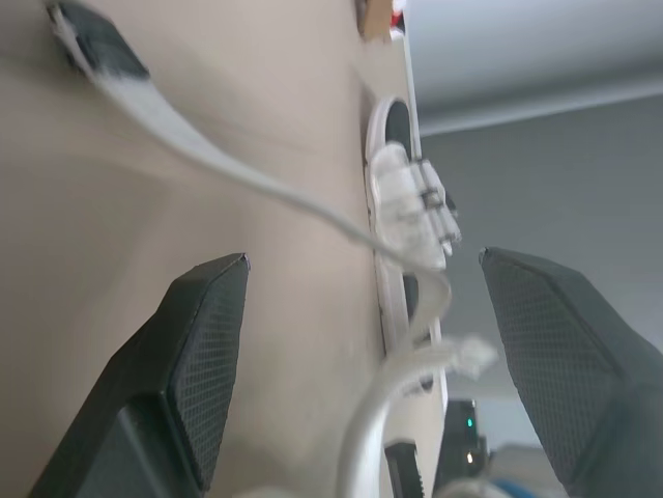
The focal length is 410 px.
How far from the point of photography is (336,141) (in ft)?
0.957

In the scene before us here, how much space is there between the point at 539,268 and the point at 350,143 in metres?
0.261

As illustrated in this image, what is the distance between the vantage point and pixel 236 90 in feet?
0.561

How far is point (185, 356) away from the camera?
0.202 ft

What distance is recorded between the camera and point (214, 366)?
2.95 inches

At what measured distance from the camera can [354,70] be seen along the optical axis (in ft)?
1.193

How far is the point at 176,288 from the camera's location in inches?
2.92

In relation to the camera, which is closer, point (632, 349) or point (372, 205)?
point (632, 349)

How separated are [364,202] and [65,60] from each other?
0.838 ft

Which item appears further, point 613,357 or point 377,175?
point 377,175

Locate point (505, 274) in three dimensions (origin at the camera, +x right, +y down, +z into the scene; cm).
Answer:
(3.9, 0.6, 9.2)

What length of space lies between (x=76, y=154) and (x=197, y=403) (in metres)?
0.069

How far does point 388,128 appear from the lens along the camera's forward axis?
345 mm

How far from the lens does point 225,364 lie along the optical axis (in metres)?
0.082

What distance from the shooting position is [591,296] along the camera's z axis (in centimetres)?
7.0

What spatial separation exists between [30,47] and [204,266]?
62 millimetres

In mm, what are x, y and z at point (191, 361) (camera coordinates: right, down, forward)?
(-22, 18, 63)

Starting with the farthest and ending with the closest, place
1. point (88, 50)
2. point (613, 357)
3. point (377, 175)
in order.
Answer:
point (377, 175)
point (88, 50)
point (613, 357)

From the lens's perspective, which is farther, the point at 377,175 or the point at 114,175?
the point at 377,175

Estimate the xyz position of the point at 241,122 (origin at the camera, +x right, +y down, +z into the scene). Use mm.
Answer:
(-39, -52, 172)

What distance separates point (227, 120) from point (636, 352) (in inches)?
5.81

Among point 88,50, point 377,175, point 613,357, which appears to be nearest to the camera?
point 613,357

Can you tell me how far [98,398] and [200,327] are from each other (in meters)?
0.017
